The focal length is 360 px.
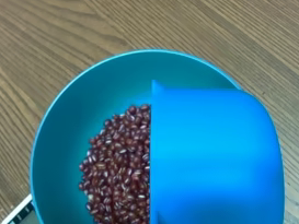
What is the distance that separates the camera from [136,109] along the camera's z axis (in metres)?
0.31

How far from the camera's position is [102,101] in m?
0.30

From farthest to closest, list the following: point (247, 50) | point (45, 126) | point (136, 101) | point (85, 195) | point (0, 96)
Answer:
point (0, 96)
point (247, 50)
point (136, 101)
point (85, 195)
point (45, 126)

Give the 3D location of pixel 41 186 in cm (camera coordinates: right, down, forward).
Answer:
(-7.7, 5.4, 25.6)

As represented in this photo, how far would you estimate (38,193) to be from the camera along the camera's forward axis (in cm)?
25.0

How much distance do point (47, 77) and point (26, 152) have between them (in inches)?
3.34

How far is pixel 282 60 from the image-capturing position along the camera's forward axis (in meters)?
0.36

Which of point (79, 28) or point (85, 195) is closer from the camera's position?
point (85, 195)

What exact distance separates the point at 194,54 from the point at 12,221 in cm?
24.3

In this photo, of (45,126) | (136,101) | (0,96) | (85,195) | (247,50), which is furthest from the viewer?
(0,96)

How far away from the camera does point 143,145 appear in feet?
0.95

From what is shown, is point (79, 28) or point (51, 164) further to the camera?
point (79, 28)

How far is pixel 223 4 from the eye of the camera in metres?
0.39

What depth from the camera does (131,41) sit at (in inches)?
15.38

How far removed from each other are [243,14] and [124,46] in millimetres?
132

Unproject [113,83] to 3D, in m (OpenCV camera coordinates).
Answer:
(-0.029, -0.023, 0.290)

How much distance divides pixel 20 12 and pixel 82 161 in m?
0.23

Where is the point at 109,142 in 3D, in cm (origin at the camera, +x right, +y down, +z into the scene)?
(-3.4, 2.6, 30.1)

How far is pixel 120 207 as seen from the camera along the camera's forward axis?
277 mm

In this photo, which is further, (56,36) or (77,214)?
(56,36)

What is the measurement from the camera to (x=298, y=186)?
1.031 feet

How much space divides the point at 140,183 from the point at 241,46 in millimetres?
186

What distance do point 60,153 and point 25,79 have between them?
15.0 centimetres
